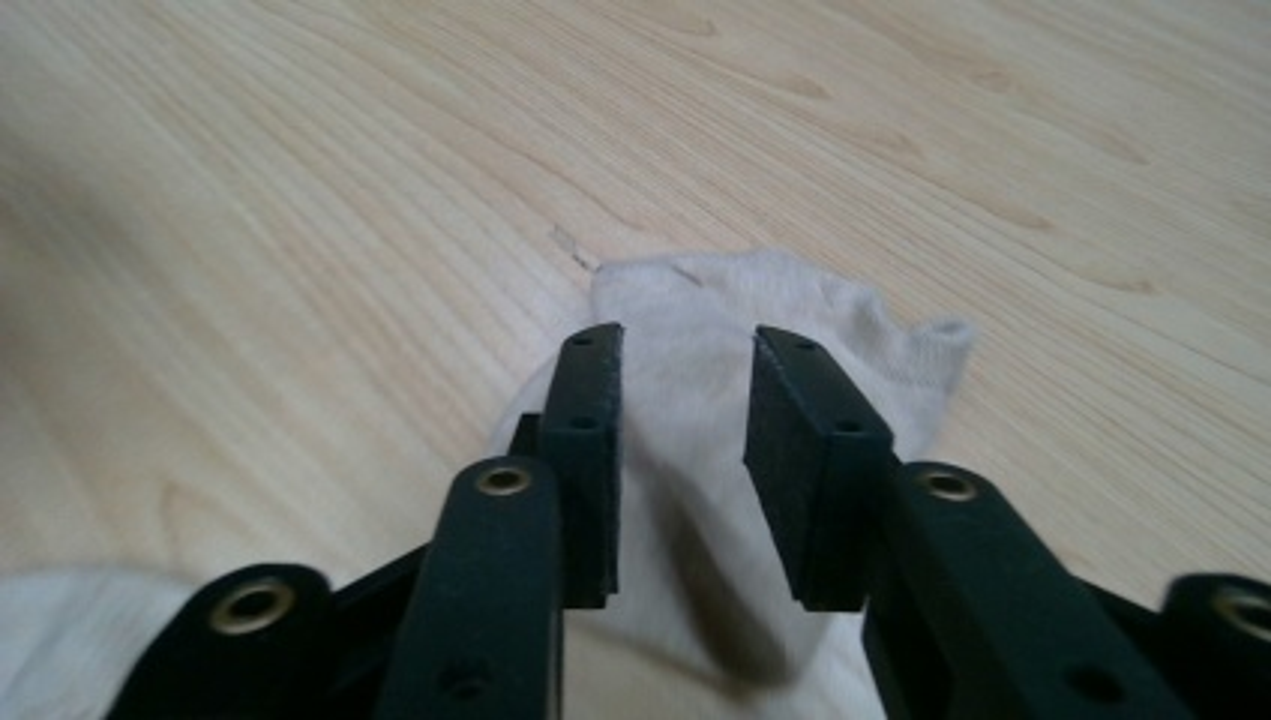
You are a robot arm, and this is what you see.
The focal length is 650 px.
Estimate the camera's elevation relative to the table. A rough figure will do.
0.14 m.
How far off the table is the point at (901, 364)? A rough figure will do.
0.00 m.
